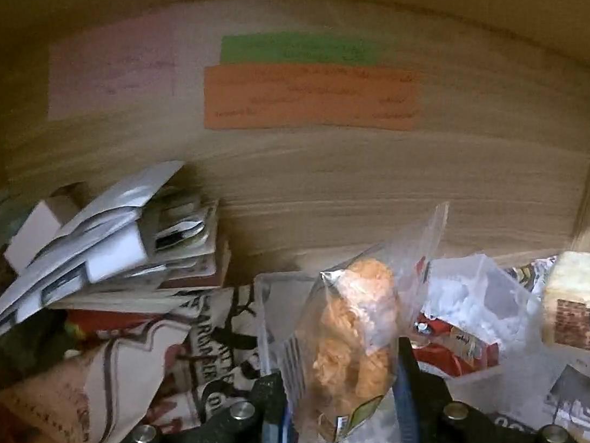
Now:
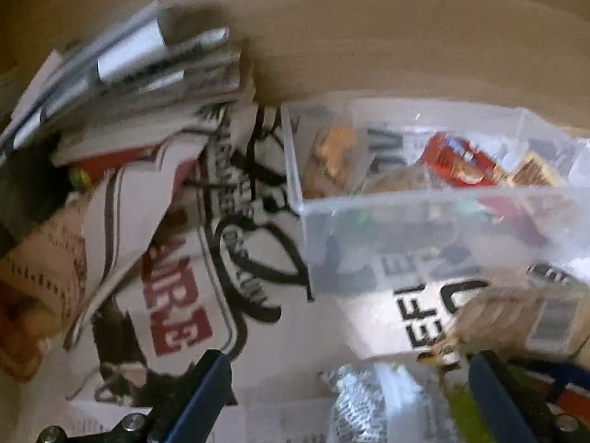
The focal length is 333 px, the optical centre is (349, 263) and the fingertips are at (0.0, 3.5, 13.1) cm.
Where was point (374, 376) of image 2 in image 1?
out of view
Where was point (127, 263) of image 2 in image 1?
[128, 424]
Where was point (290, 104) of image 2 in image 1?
[263, 274]
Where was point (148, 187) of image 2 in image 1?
[141, 366]
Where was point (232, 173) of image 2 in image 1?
[212, 346]
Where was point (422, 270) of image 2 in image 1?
[380, 435]
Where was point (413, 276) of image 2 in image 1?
[372, 442]
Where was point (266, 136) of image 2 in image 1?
[241, 311]
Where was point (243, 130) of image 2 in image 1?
[221, 311]
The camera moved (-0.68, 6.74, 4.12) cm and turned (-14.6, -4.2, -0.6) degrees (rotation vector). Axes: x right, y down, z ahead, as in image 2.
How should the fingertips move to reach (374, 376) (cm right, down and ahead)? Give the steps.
Same point in image 1: out of view, so can't triangulate
Depth ≈ 12.6 cm
Right of the camera ≈ 1.0 cm
Down from the camera ≈ 4.5 cm
From the fingertips = (right, down, depth) - fingertips = (1.0, 4.5, 12.6) - (0.0, 3.5, 13.1) = (1.0, 1.0, -0.5) cm
Is that point where the fingertips would close? yes
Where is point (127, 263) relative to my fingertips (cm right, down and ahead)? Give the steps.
Same point in image 1: (128, 424)
Lens distortion: too large to triangulate
Depth ≈ 18.5 cm
Right of the camera ≈ -14.7 cm
Down from the camera ≈ 0.0 cm
From the fingertips = (right, down, depth) - fingertips = (-14.7, 0.0, 18.5) - (0.0, 3.5, 13.1) = (-14.7, -3.5, 5.4) cm
Is that point where the fingertips would close? no
